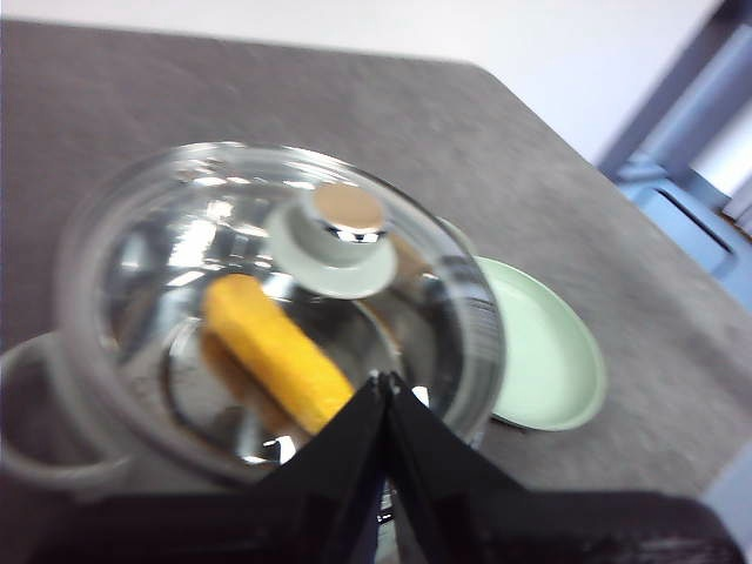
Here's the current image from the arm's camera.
Query: For this frame, decide whether the end effector is aligned with the corn to within 5 centimetres.
A) No B) Yes
Result: A
Query: Depth estimate for the corn, please.
A) 50.1 centimetres B) 17.0 centimetres C) 29.2 centimetres D) 86.0 centimetres
Result: C
